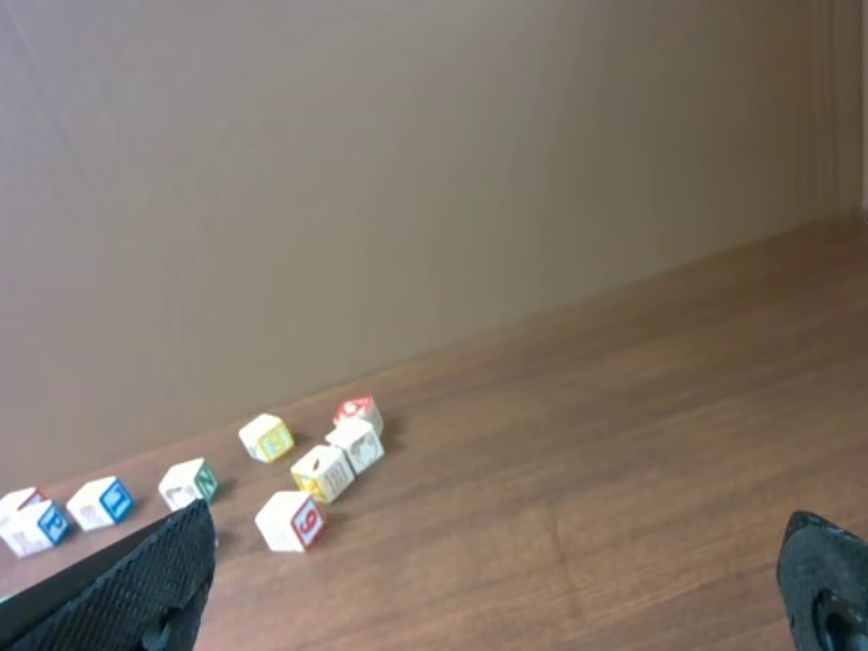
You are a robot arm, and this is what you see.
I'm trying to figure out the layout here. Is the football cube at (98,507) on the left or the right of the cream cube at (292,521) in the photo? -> left
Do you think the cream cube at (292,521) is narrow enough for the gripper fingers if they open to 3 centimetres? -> no
